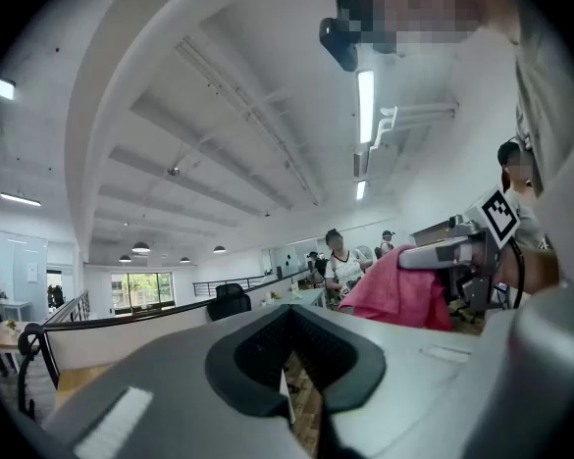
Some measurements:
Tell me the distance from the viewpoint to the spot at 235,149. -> 2.87 meters
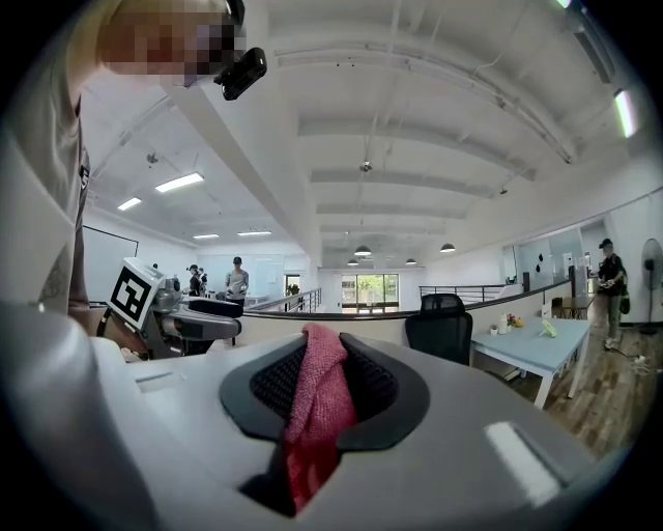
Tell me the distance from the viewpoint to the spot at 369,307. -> 6.05 meters
